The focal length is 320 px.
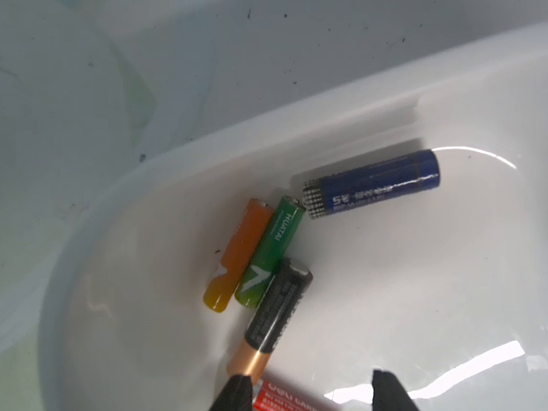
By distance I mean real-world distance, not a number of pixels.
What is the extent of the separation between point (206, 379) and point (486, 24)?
0.168 metres

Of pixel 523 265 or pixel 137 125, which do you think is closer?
pixel 523 265

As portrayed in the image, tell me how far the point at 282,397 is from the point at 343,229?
0.228 feet

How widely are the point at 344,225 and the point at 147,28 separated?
0.102m

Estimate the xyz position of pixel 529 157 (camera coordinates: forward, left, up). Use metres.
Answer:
(0.103, -0.091, 0.016)

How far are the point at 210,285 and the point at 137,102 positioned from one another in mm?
72

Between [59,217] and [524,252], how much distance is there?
186 mm

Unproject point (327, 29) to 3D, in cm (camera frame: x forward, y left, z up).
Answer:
(11.2, -2.0, 6.0)

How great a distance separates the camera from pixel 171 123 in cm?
12.9

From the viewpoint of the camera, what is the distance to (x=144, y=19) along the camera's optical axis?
0.410 feet

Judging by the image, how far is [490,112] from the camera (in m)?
0.103

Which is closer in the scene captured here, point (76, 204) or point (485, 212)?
point (485, 212)

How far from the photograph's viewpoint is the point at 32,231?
0.150 metres

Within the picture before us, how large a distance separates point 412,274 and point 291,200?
53mm

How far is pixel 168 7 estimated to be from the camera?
0.123 metres

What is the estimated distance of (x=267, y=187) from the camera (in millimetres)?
124

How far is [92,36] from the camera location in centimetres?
13.1

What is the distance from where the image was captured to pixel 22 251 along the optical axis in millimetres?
153

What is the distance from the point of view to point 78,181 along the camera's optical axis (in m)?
0.142

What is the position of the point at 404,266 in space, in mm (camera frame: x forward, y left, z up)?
(118, -50, -22)
